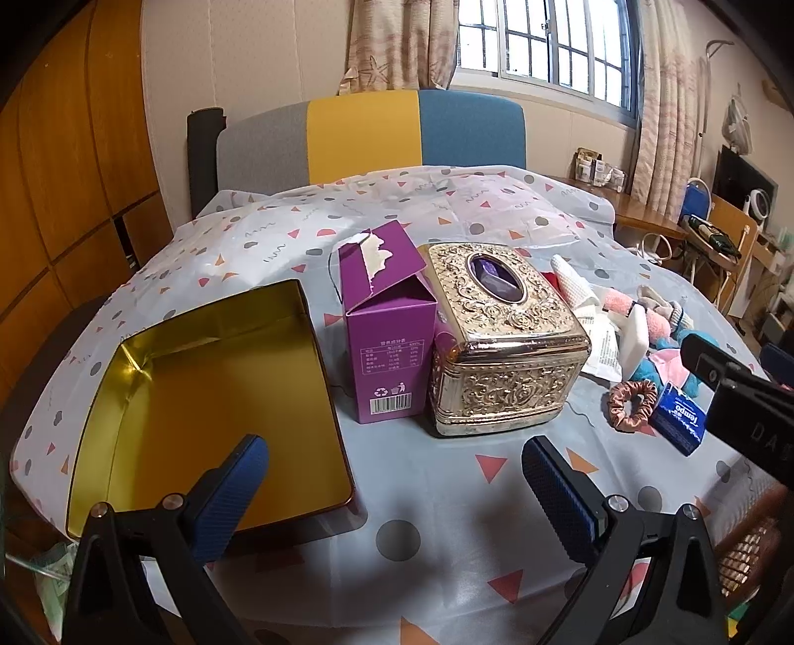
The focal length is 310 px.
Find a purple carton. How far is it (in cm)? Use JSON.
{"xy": [390, 307], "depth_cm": 18.9}
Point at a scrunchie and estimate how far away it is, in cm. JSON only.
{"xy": [624, 390], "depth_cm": 25.3}
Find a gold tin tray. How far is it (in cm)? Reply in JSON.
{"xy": [224, 370], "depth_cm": 31.1}
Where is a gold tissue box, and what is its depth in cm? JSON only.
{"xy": [511, 352], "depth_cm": 19.2}
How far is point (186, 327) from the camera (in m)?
0.329
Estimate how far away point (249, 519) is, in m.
0.189
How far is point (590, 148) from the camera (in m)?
1.016
